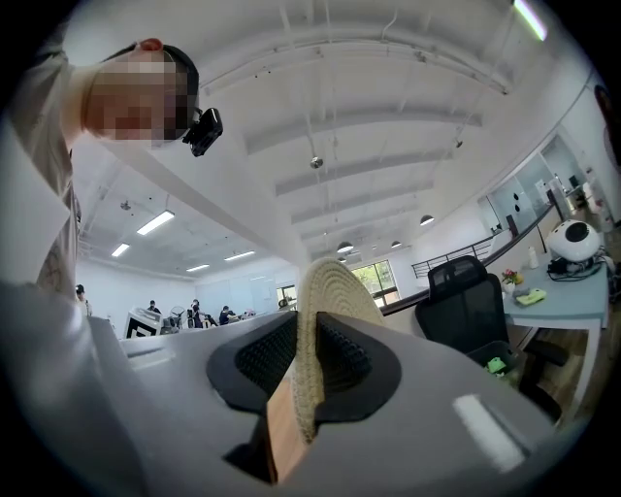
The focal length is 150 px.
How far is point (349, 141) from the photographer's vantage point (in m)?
2.665

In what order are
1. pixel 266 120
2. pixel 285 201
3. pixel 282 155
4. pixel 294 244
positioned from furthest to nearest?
pixel 294 244 > pixel 285 201 > pixel 282 155 > pixel 266 120

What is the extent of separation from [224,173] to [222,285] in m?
5.596

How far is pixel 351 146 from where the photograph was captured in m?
2.805

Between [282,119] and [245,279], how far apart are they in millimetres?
5578

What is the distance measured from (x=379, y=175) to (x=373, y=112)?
211.0 centimetres

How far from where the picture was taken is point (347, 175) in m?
3.436

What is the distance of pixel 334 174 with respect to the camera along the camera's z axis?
11.338 feet

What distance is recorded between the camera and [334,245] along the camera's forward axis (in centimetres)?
684.6

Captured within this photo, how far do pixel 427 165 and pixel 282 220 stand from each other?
4.905 meters

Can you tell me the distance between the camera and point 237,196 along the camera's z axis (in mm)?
1771

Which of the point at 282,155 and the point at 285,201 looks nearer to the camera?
the point at 282,155

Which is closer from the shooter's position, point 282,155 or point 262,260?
point 282,155

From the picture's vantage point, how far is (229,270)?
5.887 metres

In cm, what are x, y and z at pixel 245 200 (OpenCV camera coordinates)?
(-94.6, -62.6, 199.3)

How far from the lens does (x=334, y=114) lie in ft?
6.198

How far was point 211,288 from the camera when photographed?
5.612 m

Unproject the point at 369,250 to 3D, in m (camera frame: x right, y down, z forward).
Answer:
(2.812, 0.362, 6.640)

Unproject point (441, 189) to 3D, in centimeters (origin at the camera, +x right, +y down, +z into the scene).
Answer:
(483.7, -196.0, 410.0)

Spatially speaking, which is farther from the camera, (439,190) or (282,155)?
(439,190)

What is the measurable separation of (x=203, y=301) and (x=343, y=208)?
7052 mm

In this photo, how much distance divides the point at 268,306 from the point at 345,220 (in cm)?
459.5

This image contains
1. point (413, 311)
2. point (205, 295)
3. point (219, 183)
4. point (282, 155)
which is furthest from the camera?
point (205, 295)
